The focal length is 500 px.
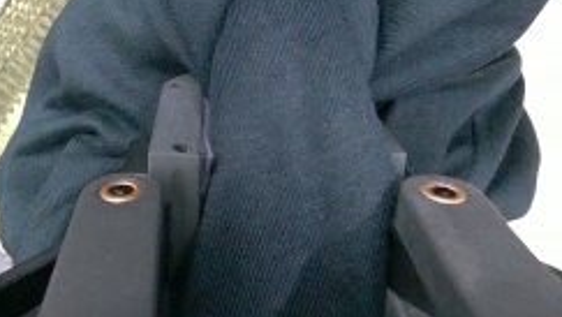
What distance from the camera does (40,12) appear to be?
18.71 inches

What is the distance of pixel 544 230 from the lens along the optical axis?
434mm

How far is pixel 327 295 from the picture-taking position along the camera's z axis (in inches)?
3.31

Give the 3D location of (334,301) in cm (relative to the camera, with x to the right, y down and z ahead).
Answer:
(0.8, 2.3, 8.4)

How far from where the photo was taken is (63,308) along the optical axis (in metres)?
0.054

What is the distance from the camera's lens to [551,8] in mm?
435

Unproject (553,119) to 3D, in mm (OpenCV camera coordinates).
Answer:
(220, -33, 434)

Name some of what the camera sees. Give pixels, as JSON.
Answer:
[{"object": "dark garment", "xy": [311, 70]}]

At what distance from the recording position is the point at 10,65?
48.5cm

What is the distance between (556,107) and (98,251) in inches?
17.64

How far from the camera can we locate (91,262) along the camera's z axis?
0.199 ft

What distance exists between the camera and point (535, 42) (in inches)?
17.14

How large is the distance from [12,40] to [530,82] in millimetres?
478
